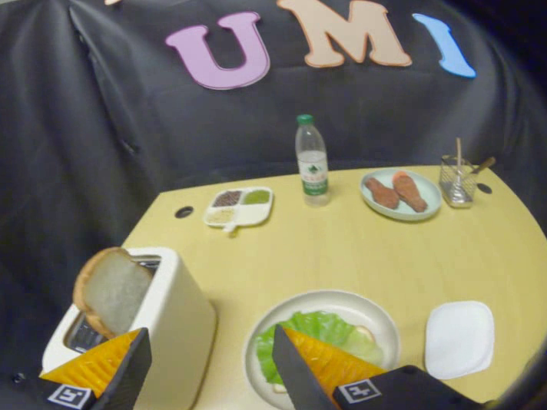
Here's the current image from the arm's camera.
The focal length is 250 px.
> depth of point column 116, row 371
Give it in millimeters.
~66 millimetres
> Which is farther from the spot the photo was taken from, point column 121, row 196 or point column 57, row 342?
point column 121, row 196
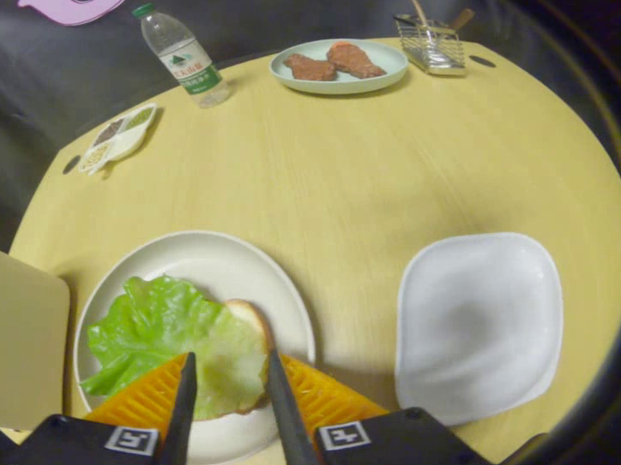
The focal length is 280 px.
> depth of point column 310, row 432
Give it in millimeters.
~71 millimetres
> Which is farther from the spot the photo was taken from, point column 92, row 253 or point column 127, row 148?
point column 127, row 148
